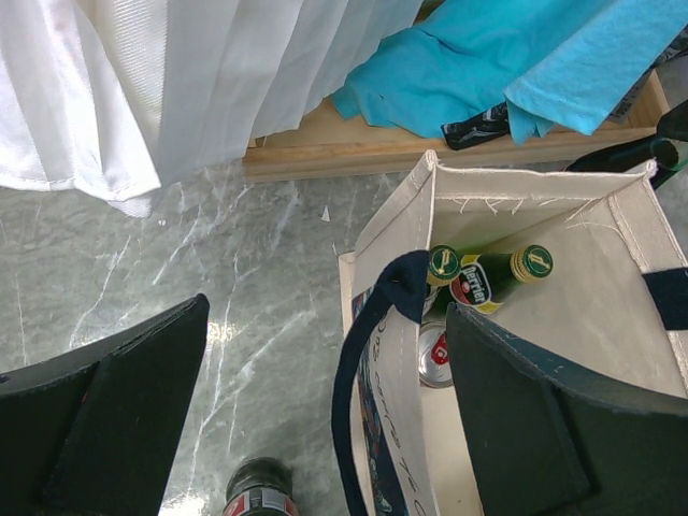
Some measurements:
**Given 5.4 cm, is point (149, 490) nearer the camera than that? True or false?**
False

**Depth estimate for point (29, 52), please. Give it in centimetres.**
13.3 cm

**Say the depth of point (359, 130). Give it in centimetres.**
51.2 cm

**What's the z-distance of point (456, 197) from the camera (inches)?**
10.1 in

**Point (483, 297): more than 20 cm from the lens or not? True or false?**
True

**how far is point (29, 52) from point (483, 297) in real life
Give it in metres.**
0.331 m

